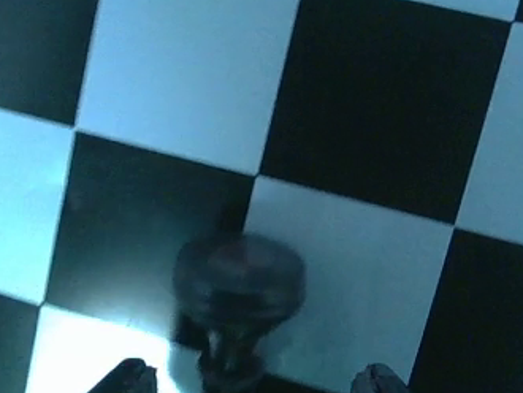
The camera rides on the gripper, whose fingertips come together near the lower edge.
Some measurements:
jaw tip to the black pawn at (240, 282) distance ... 0.022 m.
